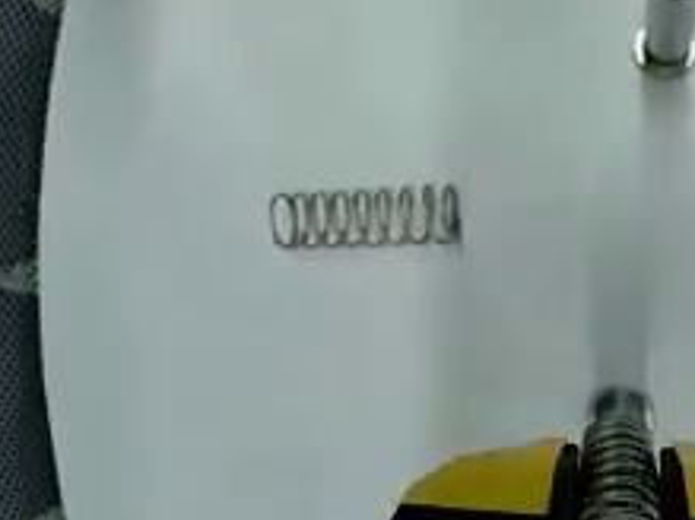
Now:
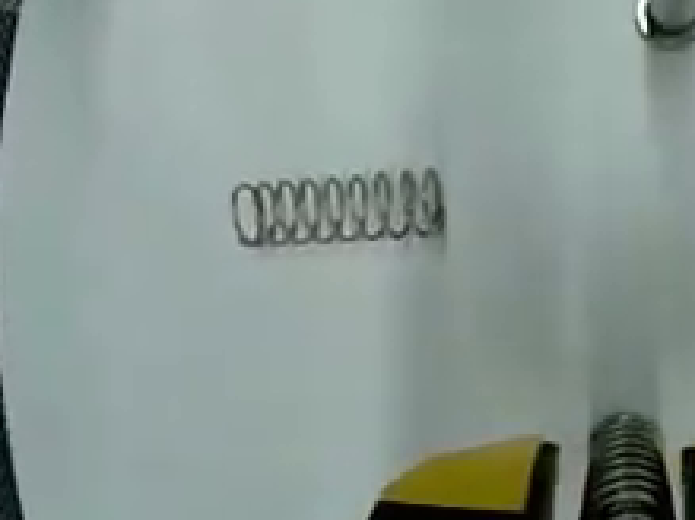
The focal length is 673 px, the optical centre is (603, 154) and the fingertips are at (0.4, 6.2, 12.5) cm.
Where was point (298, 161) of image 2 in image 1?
[331, 172]
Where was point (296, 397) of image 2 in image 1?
[328, 388]
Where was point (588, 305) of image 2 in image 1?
[593, 312]
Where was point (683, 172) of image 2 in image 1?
[681, 189]
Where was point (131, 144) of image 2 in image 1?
[173, 151]
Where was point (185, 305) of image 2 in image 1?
[224, 302]
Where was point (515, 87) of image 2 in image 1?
[526, 109]
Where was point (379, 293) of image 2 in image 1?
[404, 294]
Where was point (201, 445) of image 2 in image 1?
[238, 431]
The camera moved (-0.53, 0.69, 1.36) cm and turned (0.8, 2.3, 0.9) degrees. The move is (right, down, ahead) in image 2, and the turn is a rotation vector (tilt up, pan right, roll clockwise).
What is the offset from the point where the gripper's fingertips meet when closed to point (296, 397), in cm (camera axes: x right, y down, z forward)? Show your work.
Same point in image 1: (328, 388)
Lens distortion: too large to triangulate
Estimated depth ≈ 14.7 cm
Right of the camera ≈ -7.6 cm
Down from the camera ≈ 6.1 cm
From the fingertips = (right, down, depth) - fingertips = (-7.6, 6.1, 14.7) - (0.4, 6.2, 12.5) = (-8.0, -0.1, 2.2) cm
Would closing now pinch that exact spot? no
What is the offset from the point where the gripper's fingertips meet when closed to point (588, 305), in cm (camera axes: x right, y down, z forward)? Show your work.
Same point in image 1: (593, 312)
Lens distortion: small
Corrected for the turn = (593, 312) rotated by (-0.8, -2.3, -0.9) degrees = (568, 323)
Disparity in x = 568 - 588 = -20 px
Pixels from centre = 568 - 603 = -35 px
Depth = (focal length · move right - pixels from centre · move ahead) / disparity = (673 · (-0.53) - (-35) · 1.36) / (-20) = (-356.69 - (-47.6)) / (-20) = -309.09 / (-20) = 15.5 cm
Right of the camera = (x - centre x) · depth / focal length = (588 - 603) · 15.5 / 673 = -0.3 cm
Down from the camera = (y - centre y) · depth / focal length = (305 - 154) · 15.5 / 673 = 3.5 cm
From the fingertips = (right, down, depth) - fingertips = (-0.3, 3.5, 15.5) - (0.4, 6.2, 12.5) = (-0.7, -2.7, 3.0) cm
Would closing now pinch that exact spot? no
